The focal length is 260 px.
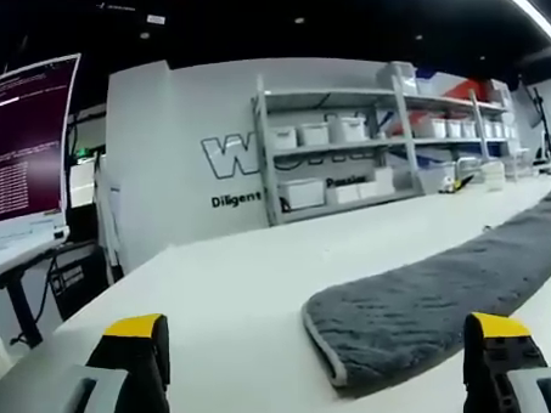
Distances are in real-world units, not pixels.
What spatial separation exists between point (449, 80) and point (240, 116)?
11.839ft

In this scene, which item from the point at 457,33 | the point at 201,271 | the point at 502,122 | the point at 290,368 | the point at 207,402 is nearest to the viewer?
the point at 207,402

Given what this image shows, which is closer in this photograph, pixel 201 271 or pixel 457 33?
pixel 201 271

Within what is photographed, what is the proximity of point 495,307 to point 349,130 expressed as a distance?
92.91 inches

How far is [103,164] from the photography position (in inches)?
84.13

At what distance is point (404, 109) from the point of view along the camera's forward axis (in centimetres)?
234.2

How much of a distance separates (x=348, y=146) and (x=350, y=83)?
1.26 meters

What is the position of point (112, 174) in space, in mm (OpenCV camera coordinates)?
(-1730, -326, 2303)

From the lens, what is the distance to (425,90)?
2.54 meters

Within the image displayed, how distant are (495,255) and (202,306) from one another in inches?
15.41

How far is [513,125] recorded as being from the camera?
10.052ft

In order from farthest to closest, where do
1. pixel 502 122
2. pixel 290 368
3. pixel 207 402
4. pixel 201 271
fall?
pixel 502 122 > pixel 201 271 > pixel 290 368 > pixel 207 402

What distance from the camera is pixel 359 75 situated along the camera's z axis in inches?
117.92

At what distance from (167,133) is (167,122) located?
126 mm

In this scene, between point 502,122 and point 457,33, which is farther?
point 502,122

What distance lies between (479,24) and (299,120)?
2.91 m

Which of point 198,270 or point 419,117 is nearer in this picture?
point 198,270

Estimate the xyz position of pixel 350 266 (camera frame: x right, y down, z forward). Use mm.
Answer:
(113, 93, 374)

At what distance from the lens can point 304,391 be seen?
134 millimetres

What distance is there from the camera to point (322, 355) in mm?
171

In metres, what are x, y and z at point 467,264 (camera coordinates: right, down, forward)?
(0.233, 0.073, 0.246)

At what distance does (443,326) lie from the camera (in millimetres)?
152

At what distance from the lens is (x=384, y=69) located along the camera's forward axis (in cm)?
261.0
